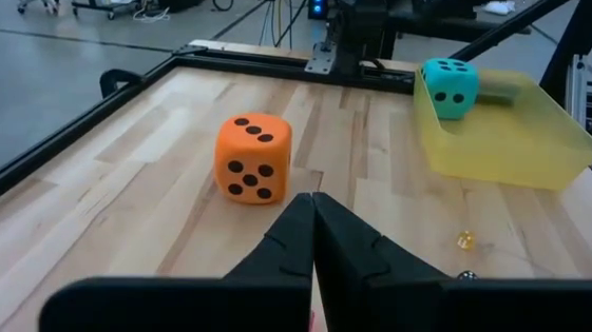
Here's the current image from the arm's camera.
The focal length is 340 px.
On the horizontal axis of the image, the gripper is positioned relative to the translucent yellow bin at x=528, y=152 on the left.
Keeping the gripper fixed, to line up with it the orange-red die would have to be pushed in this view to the right.
